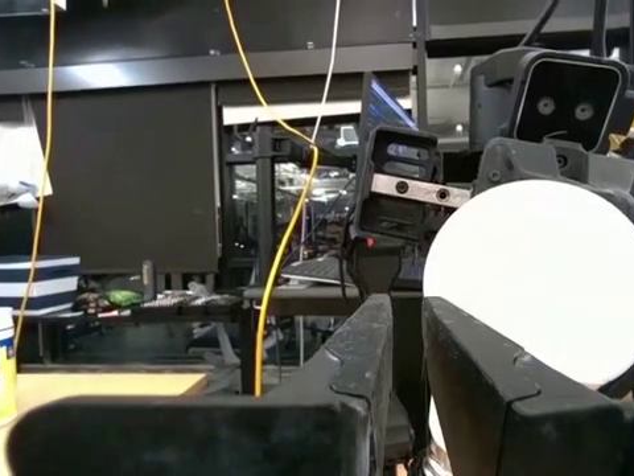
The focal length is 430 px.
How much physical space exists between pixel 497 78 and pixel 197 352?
9.803ft

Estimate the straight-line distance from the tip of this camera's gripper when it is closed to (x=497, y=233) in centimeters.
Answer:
4.1

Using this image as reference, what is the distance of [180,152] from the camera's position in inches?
131.59

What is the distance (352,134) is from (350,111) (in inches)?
6.21

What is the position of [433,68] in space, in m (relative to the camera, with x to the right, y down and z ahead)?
(0.855, -1.239, 3.049)

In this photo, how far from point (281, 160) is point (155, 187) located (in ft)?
8.34

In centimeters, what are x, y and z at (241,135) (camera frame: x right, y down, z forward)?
(-57.0, -78.1, 333.9)

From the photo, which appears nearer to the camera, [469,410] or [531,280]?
[469,410]

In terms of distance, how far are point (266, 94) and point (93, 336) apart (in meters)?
2.26

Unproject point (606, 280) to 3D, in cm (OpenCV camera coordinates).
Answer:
(7.9, 1.2, 10.9)

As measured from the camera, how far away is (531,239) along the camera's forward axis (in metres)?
0.12

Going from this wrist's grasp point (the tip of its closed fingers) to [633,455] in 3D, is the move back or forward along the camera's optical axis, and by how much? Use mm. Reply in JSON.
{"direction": "back", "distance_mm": 75}

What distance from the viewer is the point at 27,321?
208.2 cm

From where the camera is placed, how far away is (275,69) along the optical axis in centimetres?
302.4

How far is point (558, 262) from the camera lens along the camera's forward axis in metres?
0.11

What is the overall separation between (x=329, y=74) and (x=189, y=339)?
82.10 inches

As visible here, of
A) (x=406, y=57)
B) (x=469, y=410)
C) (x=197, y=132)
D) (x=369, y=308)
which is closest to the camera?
(x=469, y=410)

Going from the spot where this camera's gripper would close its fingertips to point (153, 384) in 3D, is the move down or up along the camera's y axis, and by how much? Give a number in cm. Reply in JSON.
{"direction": "down", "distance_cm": 32.8}

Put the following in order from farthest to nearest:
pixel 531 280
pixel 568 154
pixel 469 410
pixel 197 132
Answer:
pixel 197 132, pixel 568 154, pixel 531 280, pixel 469 410

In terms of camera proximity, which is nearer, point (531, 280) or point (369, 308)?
point (369, 308)

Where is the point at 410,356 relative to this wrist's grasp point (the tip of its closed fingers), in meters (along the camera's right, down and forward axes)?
(0.191, 0.248, 0.842)

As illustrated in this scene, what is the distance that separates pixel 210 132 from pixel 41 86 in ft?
4.13

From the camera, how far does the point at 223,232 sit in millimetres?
3431

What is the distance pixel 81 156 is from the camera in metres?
3.41

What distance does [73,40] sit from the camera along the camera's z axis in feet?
10.96

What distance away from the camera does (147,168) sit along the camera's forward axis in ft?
11.05
